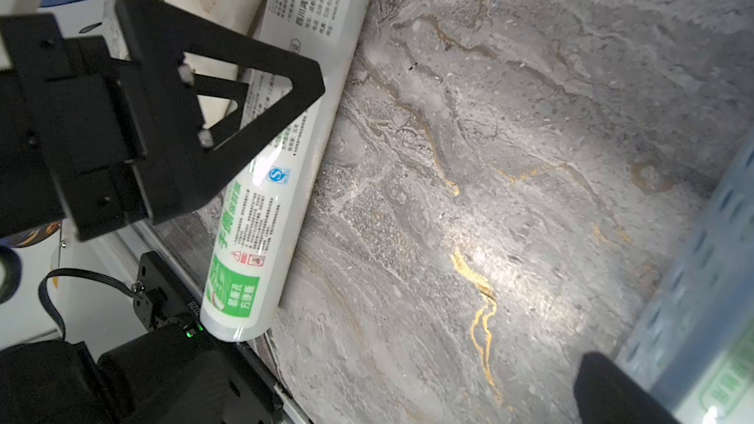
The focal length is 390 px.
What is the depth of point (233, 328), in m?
0.23
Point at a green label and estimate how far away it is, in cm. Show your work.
Position in the image: (233, 287)
Edges: (208, 282), (254, 294)
Span in pixels = sqrt((254 - 208)^2 + (294 - 282)^2) = 48 px
Physical span: about 2.9 cm
Depth = focal length * physical span / span in pixels = 390 * 2.9 / 48 = 23.6 cm
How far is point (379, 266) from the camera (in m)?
0.22
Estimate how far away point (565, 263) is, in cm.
16.9
